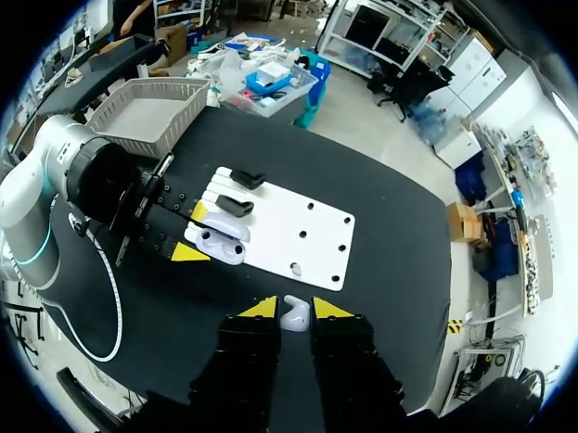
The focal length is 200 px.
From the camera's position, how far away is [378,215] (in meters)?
0.425

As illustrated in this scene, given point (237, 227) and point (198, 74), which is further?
point (198, 74)

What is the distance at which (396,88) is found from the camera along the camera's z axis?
6.741 feet

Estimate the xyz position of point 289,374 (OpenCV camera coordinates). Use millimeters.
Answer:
(-3, 278, 263)

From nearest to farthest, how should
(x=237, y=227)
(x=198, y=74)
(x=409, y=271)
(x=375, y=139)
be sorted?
(x=237, y=227) < (x=409, y=271) < (x=198, y=74) < (x=375, y=139)

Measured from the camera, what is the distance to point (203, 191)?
0.354 meters

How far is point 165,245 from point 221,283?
16.8cm

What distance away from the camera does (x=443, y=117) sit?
5.861 ft

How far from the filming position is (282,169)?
41.2 cm

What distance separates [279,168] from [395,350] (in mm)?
486

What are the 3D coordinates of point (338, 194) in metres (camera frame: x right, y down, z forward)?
(0.108, -0.050, 0.420)

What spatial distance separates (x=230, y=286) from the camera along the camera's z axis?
30.3 cm

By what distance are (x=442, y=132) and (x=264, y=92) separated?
8.084 feet

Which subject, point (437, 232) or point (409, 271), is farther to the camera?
point (437, 232)

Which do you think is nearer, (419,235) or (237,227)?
(237,227)

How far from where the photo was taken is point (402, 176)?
504 mm

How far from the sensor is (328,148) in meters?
0.468

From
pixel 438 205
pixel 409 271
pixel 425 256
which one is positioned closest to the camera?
pixel 409 271

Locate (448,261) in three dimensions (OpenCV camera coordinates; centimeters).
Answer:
(48.2, 13.0, 43.6)

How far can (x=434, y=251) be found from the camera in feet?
1.418

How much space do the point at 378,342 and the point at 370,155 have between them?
1688 mm

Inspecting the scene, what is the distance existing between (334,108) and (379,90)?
46.59 inches

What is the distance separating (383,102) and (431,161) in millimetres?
1080
